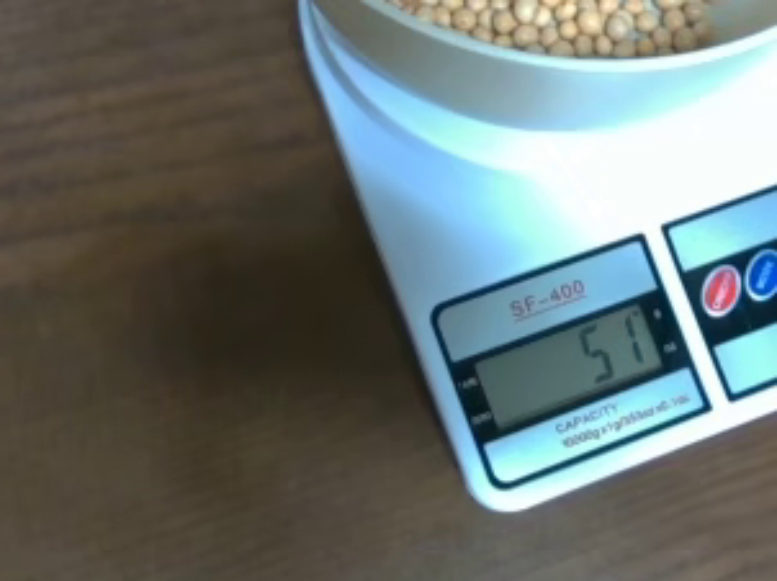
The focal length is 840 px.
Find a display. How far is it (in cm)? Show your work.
Position in the image: (593, 356)
Edge pixels: (488, 396), (649, 335)
Size in pixels = sqrt((649 - 488)^2 + (396 - 335)^2) = 172 px
Physical size ≈ 5.0 cm
Depth = focal length * physical size / size in pixels = 840 * 5.0 / 172 = 24.4 cm
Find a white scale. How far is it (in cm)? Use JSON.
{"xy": [654, 273], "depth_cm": 24.4}
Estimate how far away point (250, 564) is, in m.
0.239
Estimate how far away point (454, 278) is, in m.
0.240
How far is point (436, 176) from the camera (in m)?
0.245
